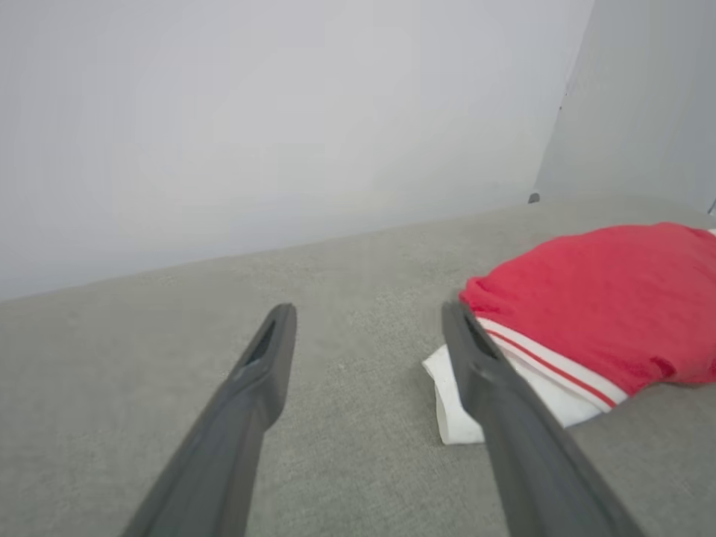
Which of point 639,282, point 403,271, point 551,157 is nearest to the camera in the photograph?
point 639,282

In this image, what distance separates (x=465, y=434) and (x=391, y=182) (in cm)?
45.5

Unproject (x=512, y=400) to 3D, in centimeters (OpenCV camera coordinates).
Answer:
(3.0, 2.6, 7.1)

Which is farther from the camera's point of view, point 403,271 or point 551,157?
point 551,157

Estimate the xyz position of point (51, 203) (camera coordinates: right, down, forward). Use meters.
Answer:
(-0.356, -0.076, 0.425)

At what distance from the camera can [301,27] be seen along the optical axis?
16.86 inches

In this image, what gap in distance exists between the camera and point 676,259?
0.293 m

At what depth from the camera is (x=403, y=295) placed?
13.23 inches

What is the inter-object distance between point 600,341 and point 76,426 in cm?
34.0

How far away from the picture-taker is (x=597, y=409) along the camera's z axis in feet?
0.729

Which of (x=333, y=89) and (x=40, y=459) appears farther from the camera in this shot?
(x=333, y=89)

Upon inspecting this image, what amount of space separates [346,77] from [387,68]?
6.2cm

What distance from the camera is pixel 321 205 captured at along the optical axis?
1.864 feet

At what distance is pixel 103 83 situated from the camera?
0.384m

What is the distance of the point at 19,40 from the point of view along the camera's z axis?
33.7cm

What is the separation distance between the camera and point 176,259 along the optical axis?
1.702 feet

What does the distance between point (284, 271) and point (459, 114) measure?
1.324ft

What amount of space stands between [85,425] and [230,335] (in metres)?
0.104

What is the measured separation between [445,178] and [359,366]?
1.519 ft

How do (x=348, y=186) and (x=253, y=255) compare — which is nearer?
(x=253, y=255)

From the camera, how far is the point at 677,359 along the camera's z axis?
0.745ft

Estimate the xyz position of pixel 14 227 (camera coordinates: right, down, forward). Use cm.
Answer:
(-39.7, -4.8, 42.2)

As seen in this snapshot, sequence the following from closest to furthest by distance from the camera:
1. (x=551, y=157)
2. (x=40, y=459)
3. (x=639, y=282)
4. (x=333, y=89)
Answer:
(x=40, y=459) < (x=639, y=282) < (x=333, y=89) < (x=551, y=157)
